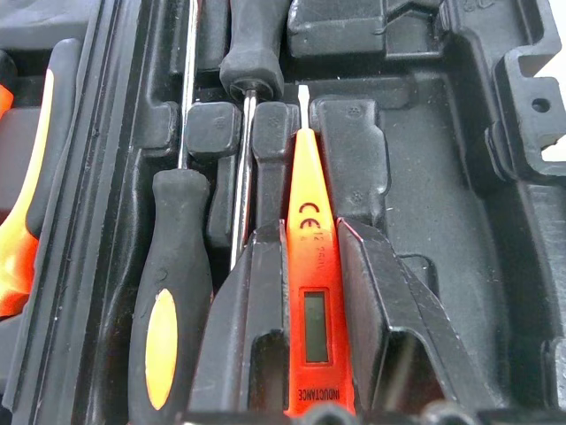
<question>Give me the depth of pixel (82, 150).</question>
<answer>4.3 inches</answer>
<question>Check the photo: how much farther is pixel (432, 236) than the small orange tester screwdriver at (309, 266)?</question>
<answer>0.8 inches</answer>
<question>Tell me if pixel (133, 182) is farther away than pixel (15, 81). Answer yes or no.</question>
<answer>no</answer>
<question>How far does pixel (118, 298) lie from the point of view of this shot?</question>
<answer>3.9 inches</answer>
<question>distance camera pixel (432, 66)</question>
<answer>4.8 inches</answer>
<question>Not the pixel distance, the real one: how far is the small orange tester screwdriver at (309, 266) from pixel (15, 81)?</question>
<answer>5.3 inches</answer>
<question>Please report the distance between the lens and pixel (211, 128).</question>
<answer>4.4 inches</answer>
